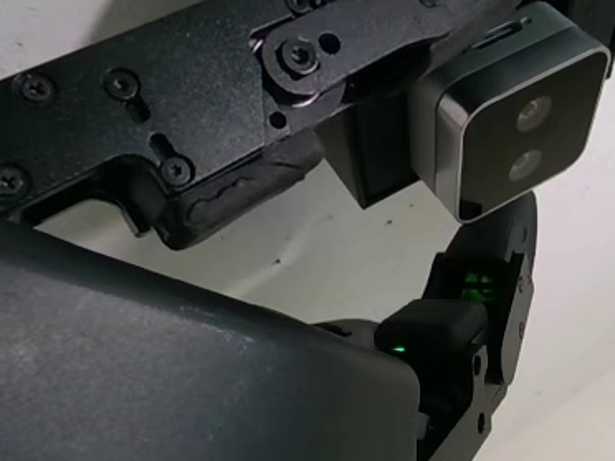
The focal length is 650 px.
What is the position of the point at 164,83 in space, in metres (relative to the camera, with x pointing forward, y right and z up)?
(0.084, -0.018, 0.019)

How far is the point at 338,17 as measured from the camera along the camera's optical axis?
0.309ft

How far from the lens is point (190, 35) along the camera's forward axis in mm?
86

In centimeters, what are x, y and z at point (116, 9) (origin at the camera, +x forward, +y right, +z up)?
(14.5, -4.2, 4.9)

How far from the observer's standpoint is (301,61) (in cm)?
9.1

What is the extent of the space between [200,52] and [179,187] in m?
0.018

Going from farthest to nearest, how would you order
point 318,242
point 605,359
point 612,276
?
1. point 605,359
2. point 612,276
3. point 318,242

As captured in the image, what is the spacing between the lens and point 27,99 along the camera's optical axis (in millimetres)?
77

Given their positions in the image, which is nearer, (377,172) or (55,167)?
(55,167)

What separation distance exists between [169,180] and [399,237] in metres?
0.194

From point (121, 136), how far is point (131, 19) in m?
0.078

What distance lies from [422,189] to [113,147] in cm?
18.4

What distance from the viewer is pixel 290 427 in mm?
75

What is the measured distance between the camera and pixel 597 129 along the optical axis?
0.929 ft

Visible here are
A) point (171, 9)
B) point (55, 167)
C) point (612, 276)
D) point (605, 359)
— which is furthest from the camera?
point (605, 359)

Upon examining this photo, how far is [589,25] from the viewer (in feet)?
0.526

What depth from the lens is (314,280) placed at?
262 millimetres

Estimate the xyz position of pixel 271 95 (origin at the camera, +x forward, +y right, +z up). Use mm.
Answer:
(91, -5, 19)

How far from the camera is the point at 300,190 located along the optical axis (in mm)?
218

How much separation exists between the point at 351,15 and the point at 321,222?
5.66 inches

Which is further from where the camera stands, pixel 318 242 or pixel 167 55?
pixel 318 242

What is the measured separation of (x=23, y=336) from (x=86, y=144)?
0.030 meters

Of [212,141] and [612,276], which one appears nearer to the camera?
[212,141]
